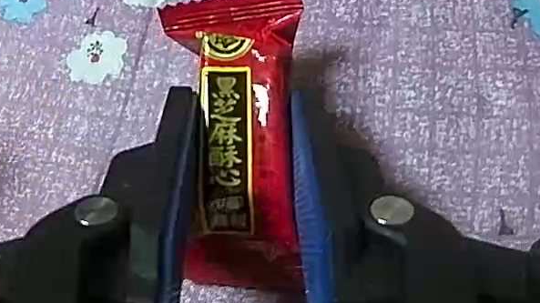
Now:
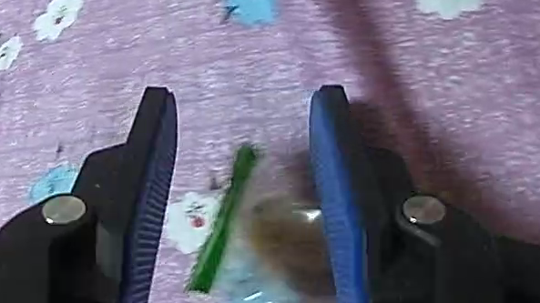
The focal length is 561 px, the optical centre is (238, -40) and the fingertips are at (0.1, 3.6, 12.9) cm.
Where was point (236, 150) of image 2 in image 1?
[535, 188]
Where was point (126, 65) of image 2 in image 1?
[369, 47]
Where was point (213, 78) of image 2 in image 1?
[502, 93]
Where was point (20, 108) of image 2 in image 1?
[179, 68]
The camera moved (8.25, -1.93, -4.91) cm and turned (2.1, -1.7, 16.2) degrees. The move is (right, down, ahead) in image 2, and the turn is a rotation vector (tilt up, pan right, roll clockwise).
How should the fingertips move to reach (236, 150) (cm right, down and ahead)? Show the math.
Same point in image 1: (535, 188)
Lens distortion: too large to triangulate
Depth by eye ≈ 15.1 cm
Right of the camera ≈ -0.1 cm
Down from the camera ≈ 5.3 cm
Offset = (right, down, depth) - fingertips = (-0.1, 5.3, 15.1) - (0.1, 3.6, 12.9) = (-0.2, 1.7, 2.2) cm
Between the fingers? no
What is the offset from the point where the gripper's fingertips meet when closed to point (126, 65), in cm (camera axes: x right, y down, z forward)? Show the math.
Same point in image 1: (369, 47)
Lens distortion: small
With the camera's turn undone = (369, 47) rotated by (-2.1, 1.7, -16.2) degrees = (409, 26)
Disparity in x = 409 - 126 = 283 px
Pixels from centre = 409 - 238 = 171 px
Depth = (focal length · move right - pixels from centre · move ahead) / disparity = (561 · 8.25 - 171 · (-4.91)) / 283 = (4628.25 - (-839.61)) / 283 = 5467.86 / 283 = 19.3 cm
Right of the camera ≈ -4.0 cm
Down from the camera ≈ 3.7 cm
Offset = (right, down, depth) - fingertips = (-4.0, 3.7, 19.3) - (0.1, 3.6, 12.9) = (-4.1, 0.1, 6.4) cm
Between the fingers? no
